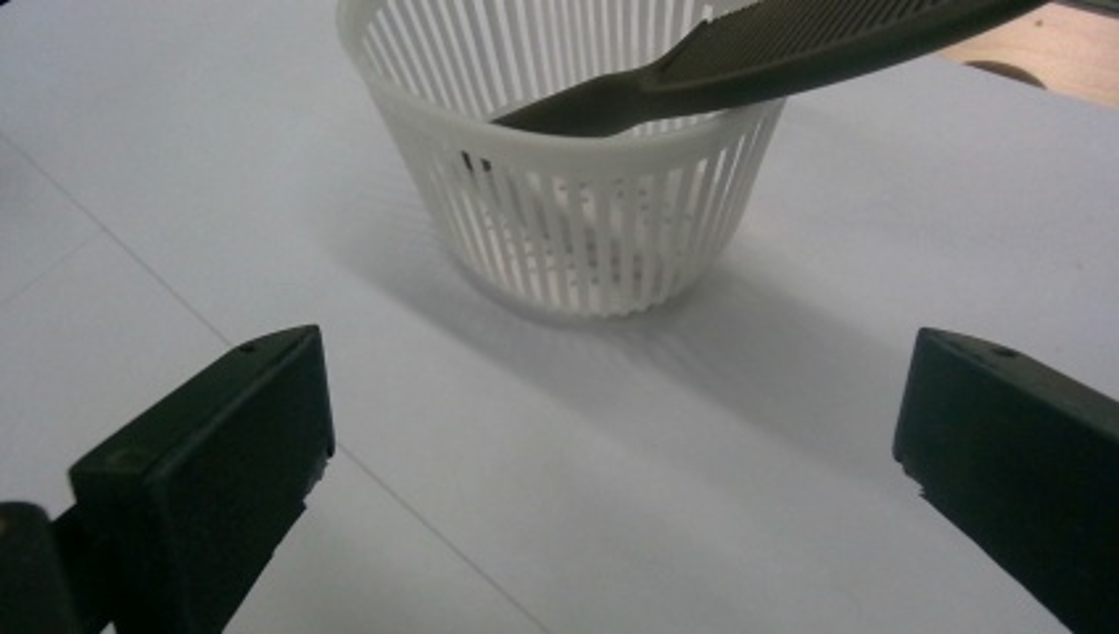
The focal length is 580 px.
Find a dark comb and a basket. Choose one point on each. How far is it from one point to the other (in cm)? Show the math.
Dark comb: pixel (782, 46), depth: about 12.5 cm
Basket: pixel (589, 223), depth: about 17.0 cm
Offset across the image: about 5.1 cm
Depth offset = 17.0 - 12.5 = 4.5 cm
Total distance = sqrt(offset across the image^2 + depth offset^2) = sqrt(5.1^2 + 4.5^2) = 6.8 cm
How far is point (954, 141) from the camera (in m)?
0.242
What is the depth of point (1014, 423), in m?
0.072
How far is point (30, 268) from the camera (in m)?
0.262
